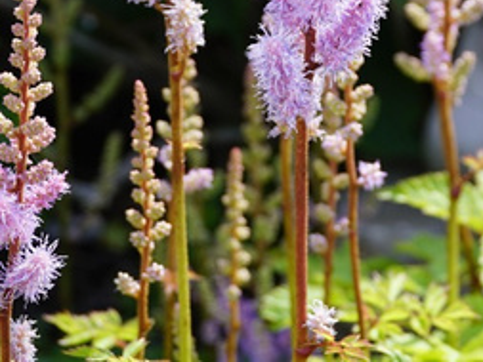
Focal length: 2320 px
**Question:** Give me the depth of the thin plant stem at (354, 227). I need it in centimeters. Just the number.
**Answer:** 98.2

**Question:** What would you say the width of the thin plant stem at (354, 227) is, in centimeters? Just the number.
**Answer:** 0.4

